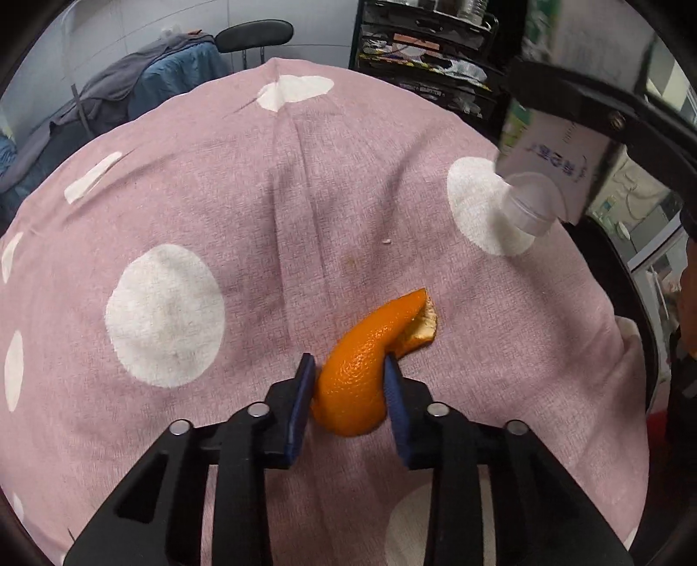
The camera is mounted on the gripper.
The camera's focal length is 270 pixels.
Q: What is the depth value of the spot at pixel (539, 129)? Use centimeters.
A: about 6.6 cm
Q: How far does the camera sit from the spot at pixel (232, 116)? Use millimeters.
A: about 142 mm
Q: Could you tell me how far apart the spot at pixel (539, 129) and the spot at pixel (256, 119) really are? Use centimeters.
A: about 15.8 cm
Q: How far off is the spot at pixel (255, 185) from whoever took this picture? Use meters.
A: about 0.125 m
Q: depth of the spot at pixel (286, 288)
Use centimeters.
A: about 12.8 cm
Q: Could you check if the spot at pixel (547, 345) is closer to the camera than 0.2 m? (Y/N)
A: Y
